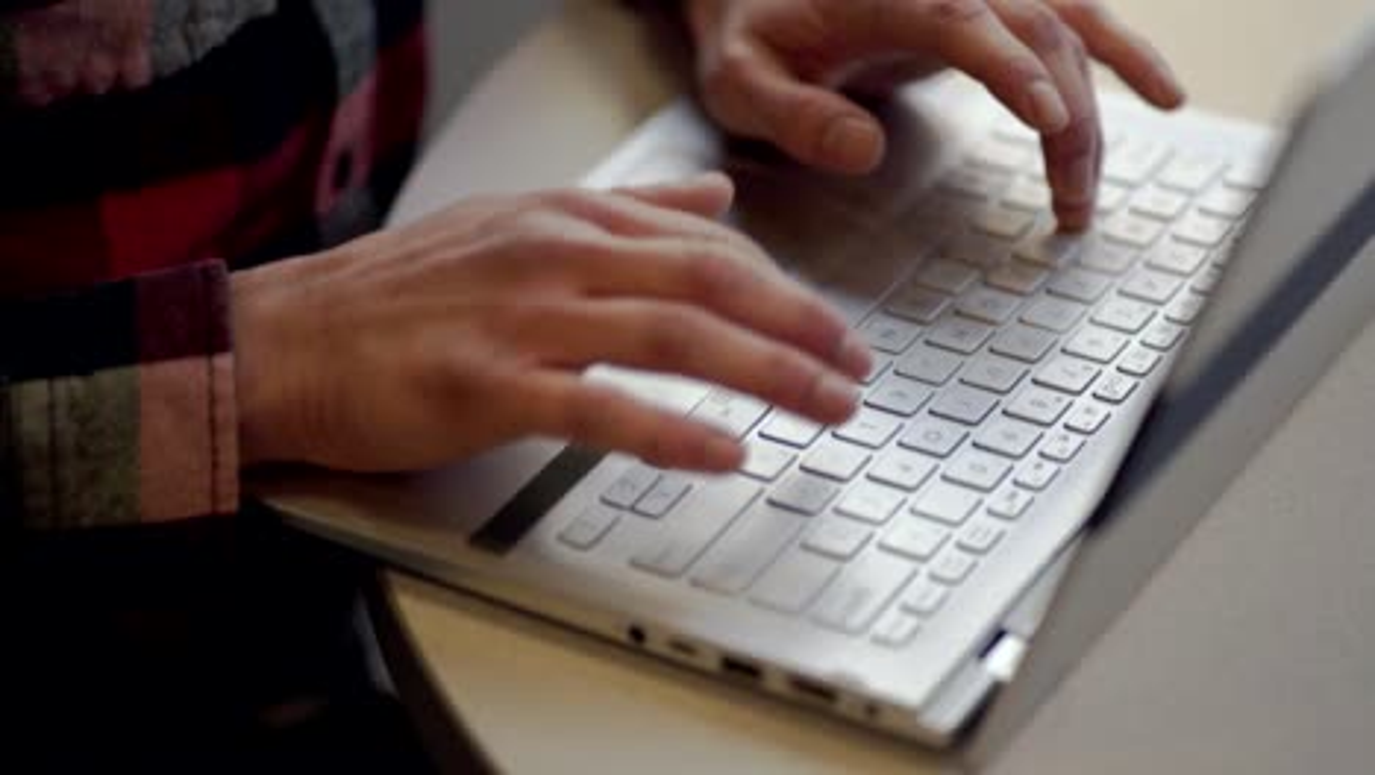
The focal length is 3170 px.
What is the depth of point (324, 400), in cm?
93.4
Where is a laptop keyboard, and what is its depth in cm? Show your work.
Location: (947, 394)
Edges: (706, 594), (1247, 165)
Span in the image = √((1247 - 706)² + (594 - 165)²) = 690 px
True span ≈ 21.0 cm
Depth = focal length × true span / span in the image = 3170 × 21.0 / 690 = 96.5 cm
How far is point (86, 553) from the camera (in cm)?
94.7
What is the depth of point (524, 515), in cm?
92.4
